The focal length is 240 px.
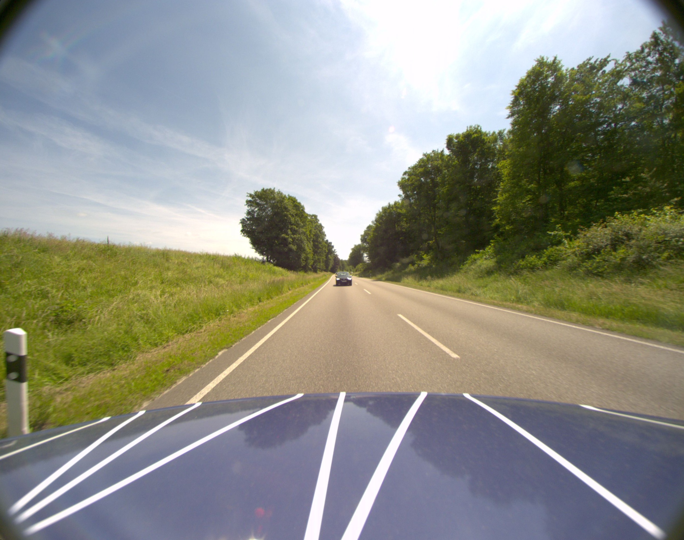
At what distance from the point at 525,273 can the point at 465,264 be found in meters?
10.3

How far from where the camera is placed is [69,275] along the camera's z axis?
8.48 m

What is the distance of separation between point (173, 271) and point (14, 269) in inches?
244

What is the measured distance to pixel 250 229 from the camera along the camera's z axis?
41853 mm

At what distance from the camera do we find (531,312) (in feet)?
26.8

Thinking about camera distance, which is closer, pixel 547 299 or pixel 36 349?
pixel 36 349

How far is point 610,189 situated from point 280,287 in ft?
82.9

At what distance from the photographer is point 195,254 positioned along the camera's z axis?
23.3 meters

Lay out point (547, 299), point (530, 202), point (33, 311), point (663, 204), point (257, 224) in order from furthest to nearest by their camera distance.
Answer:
point (257, 224) > point (530, 202) > point (663, 204) > point (547, 299) > point (33, 311)

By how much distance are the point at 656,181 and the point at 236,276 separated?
98.7ft

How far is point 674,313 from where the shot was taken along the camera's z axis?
585 cm

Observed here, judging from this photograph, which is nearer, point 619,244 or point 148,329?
point 148,329

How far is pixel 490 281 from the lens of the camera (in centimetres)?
1698

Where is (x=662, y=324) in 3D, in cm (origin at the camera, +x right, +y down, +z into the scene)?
(798, 130, 601)

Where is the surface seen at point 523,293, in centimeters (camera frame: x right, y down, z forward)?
(839, 95, 1117)

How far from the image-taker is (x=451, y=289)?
17.5m

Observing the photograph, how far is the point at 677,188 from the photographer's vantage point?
14.4m

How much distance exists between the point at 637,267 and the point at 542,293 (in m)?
3.19

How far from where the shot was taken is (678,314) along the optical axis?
18.8 feet

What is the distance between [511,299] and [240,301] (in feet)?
40.9

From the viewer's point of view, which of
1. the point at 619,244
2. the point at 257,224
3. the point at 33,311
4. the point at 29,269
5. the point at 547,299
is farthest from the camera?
the point at 257,224

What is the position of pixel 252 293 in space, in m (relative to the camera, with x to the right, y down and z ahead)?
(-4.45, 1.03, 11.78)
